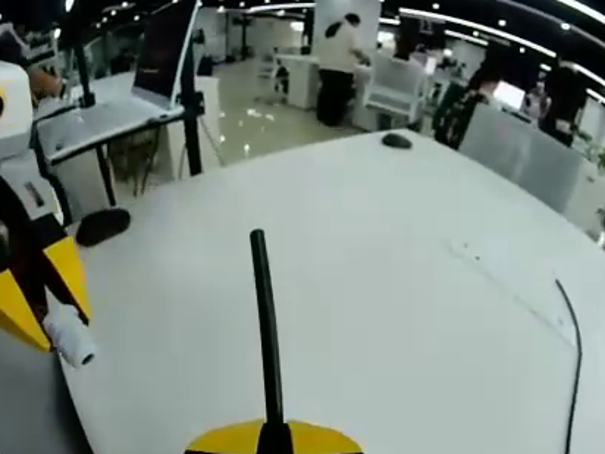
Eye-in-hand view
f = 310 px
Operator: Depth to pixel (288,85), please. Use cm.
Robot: 406.7
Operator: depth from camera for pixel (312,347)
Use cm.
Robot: 31.9
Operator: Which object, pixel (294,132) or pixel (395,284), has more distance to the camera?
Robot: pixel (294,132)
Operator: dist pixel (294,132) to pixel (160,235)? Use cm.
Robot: 303.8
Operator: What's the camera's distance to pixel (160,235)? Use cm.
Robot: 45.2
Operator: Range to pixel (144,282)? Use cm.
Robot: 36.8
